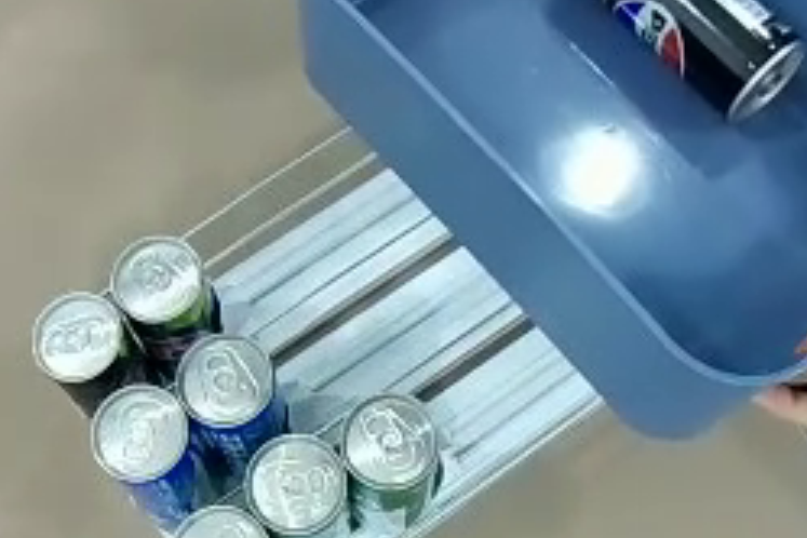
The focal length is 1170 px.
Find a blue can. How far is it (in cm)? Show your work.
Location: (144, 452)
Edges: (124, 481), (186, 419)
Size in pixels = sqrt((186 - 124)^2 + (481 - 419)^2) = 88 px
Physical size ≈ 4.6 cm
Distance from the camera = focal length * physical size / size in pixels = 1170 * 4.6 / 88 = 61.2 cm
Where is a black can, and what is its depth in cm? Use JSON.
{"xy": [734, 53], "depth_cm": 50.0}
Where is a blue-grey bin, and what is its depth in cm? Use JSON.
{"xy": [685, 247], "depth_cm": 51.9}
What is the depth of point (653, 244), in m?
0.519
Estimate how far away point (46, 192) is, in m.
0.784
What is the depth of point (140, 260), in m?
0.638
